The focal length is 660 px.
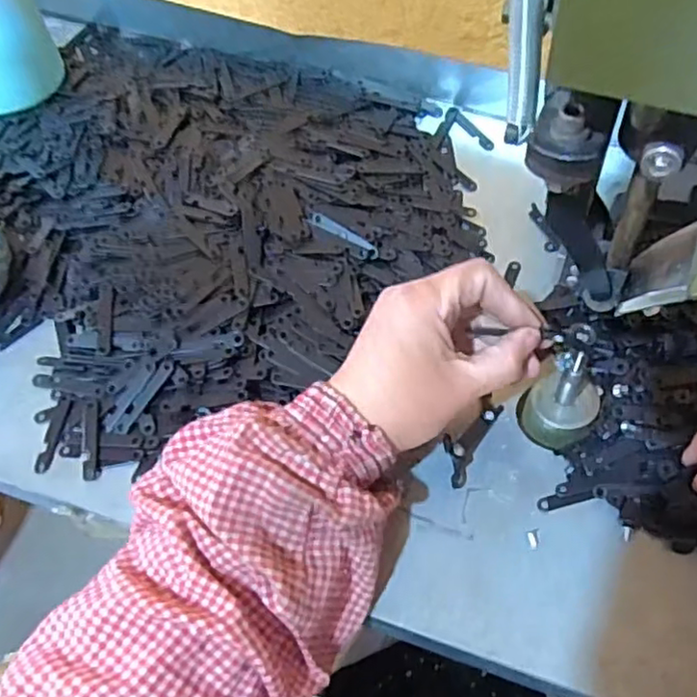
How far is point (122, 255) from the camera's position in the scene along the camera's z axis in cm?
46.7

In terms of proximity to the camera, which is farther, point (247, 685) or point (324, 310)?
point (324, 310)

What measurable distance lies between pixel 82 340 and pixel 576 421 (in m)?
0.312

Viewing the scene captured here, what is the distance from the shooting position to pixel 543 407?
0.378 metres

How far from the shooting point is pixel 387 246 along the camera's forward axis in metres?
0.461

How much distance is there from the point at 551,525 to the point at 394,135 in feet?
1.061

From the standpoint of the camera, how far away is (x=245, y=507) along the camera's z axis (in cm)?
30.0

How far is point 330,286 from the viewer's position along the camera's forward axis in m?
0.438

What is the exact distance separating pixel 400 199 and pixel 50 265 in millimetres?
244

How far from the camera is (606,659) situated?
0.307 meters

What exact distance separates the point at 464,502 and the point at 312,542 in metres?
0.100

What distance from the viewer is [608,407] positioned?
37.8 cm

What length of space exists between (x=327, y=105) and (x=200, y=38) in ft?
0.478

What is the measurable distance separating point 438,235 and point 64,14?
41.5 centimetres

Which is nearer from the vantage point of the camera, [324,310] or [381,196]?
[324,310]

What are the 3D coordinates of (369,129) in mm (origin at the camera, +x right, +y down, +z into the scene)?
(21, -162, 533)

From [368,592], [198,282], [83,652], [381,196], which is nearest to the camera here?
[83,652]

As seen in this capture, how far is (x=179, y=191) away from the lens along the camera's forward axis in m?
0.495

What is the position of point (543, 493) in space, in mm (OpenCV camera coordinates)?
(113, 85, 361)

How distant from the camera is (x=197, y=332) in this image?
1.388 ft

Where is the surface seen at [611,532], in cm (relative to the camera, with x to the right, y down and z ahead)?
(14.7, 10.3, 34.2)

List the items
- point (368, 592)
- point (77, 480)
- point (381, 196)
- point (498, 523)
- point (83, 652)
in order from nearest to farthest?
point (83, 652)
point (368, 592)
point (498, 523)
point (77, 480)
point (381, 196)

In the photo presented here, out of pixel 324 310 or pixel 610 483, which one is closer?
pixel 610 483
